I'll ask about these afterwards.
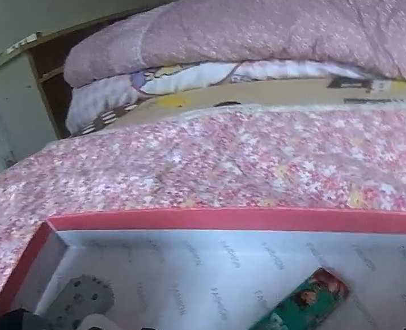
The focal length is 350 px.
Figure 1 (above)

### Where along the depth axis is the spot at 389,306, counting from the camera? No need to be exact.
15 cm.

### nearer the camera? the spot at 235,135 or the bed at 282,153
The bed at 282,153.

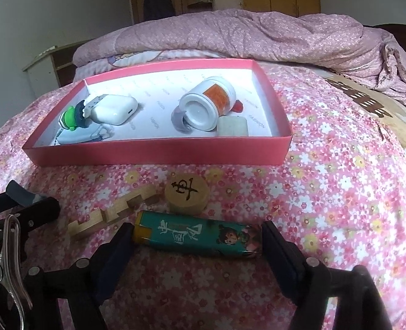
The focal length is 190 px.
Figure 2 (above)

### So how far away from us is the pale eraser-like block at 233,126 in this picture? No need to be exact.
14 cm.

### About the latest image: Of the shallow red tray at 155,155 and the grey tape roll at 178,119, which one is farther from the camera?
The grey tape roll.

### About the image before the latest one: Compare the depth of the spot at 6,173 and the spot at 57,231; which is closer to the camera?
The spot at 57,231.

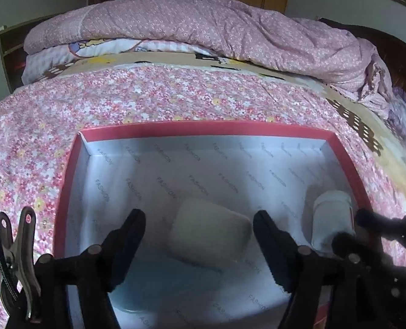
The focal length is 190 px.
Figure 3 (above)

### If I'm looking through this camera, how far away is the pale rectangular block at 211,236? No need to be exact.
12 cm.

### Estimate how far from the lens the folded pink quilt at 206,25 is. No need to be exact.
47 cm.

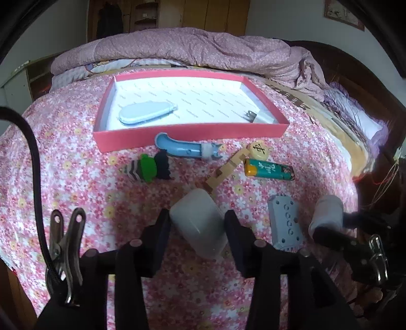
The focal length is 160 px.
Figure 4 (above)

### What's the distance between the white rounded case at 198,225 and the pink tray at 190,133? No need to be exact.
11 cm.

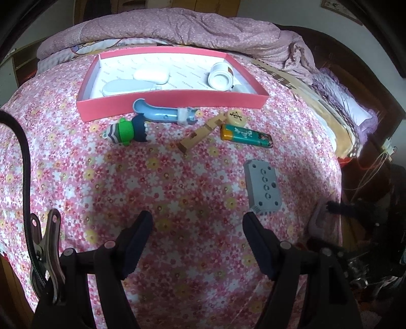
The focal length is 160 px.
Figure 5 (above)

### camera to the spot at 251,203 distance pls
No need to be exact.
15 cm.

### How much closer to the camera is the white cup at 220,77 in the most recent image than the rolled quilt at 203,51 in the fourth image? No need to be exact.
37 cm.

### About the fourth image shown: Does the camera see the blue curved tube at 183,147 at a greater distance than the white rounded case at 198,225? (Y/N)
Y.

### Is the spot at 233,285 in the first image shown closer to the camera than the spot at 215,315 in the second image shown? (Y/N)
N.

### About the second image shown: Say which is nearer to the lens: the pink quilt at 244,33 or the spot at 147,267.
The spot at 147,267.

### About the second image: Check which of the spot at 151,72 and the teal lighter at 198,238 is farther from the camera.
The spot at 151,72.

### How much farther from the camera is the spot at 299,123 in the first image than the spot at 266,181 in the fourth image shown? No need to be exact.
22 cm.

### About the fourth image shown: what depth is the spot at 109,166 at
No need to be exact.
16 cm.

